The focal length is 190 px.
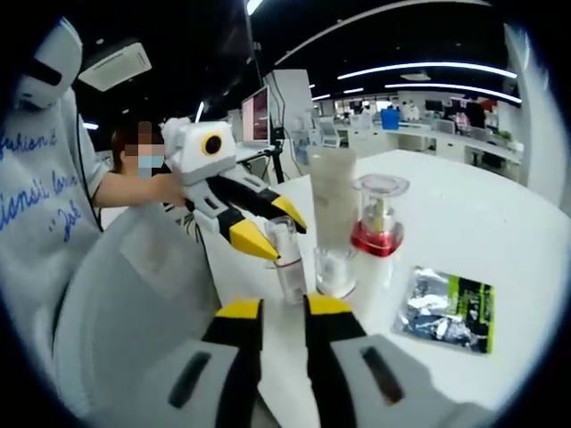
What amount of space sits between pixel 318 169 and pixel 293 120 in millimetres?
4603

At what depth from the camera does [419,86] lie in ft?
9.994

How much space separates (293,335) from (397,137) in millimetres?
2993

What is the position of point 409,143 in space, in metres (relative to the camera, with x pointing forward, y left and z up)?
(2.414, -2.041, 1.147)

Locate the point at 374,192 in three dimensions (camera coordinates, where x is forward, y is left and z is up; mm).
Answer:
(110, -58, 13)

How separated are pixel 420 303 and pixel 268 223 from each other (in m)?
0.213

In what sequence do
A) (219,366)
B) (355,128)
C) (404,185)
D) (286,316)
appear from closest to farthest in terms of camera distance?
(219,366), (404,185), (286,316), (355,128)

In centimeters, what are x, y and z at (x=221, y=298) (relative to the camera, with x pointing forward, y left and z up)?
(25.1, 9.4, -12.8)

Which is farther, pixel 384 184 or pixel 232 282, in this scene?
pixel 232 282

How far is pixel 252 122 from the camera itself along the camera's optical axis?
75.2cm

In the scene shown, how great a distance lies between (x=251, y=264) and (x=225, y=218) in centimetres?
16.5

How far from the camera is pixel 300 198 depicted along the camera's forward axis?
1.739ft

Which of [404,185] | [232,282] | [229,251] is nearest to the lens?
[404,185]

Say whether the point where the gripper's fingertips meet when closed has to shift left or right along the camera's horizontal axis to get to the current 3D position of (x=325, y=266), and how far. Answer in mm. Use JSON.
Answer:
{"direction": "right", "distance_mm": 19}

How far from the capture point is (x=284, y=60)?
3335 mm

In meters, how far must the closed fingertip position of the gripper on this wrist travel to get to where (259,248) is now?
0.054

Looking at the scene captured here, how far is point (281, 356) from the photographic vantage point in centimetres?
16.1

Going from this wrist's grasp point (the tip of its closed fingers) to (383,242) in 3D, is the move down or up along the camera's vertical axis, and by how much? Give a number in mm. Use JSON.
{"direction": "up", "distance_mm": 35}

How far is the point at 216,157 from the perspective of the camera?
0.202 m

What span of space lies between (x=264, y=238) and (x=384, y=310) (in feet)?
0.561

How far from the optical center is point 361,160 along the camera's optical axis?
82.1cm

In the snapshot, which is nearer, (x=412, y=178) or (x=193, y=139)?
(x=193, y=139)

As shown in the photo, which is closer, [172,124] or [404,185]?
[404,185]

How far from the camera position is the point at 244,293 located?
25.5 centimetres

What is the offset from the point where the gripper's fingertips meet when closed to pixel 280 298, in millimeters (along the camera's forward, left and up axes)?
(111, 16, -61)

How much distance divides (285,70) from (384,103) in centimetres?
280.5

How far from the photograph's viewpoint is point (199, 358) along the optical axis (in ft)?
0.148
